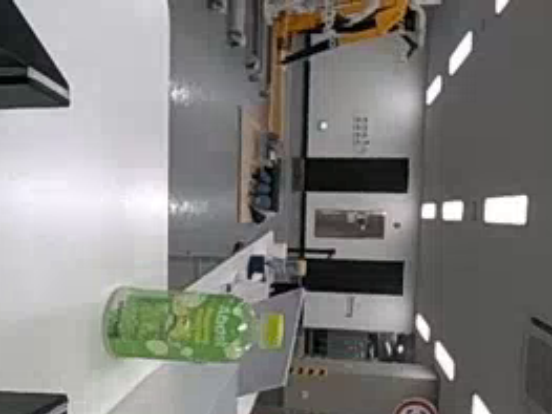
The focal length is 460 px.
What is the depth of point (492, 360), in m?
5.188
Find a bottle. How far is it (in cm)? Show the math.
Location: (164, 324)
Edge pixels: (191, 360), (195, 292)
Span in pixels = √((195 − 191)² + (360 − 292)²) = 68 px
True span ≈ 5.7 cm
Depth = focal length × true span / span in pixels = 460 × 5.7 / 68 = 38.6 cm
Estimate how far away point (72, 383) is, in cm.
36.3
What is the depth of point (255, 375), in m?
0.882
